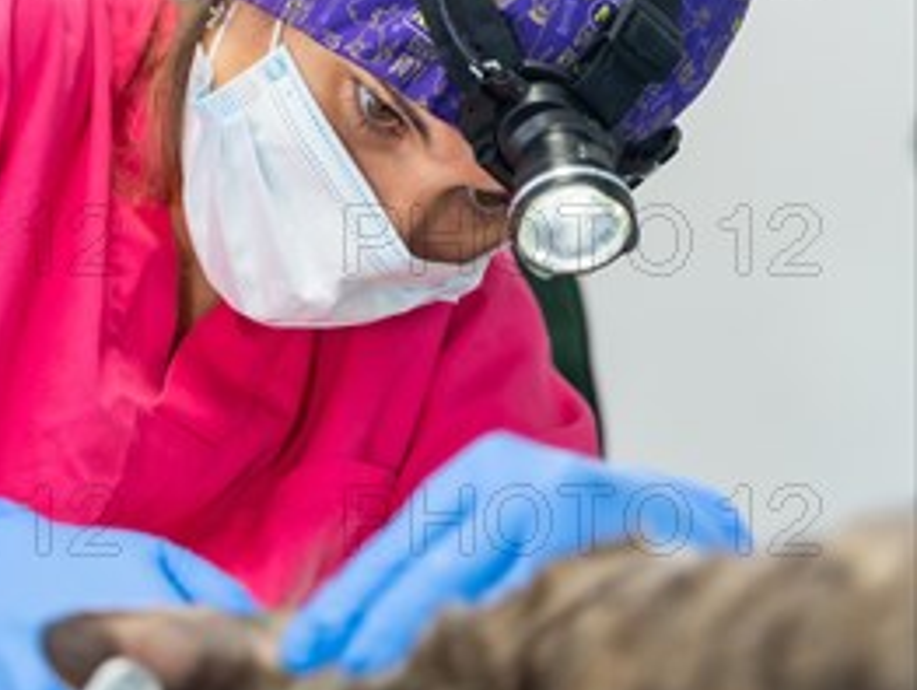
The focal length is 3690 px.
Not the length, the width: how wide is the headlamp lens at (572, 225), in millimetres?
46
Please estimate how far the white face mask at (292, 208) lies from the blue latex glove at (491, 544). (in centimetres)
38.3
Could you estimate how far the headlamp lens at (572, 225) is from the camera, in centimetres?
138.3
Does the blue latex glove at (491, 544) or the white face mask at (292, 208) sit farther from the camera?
white face mask
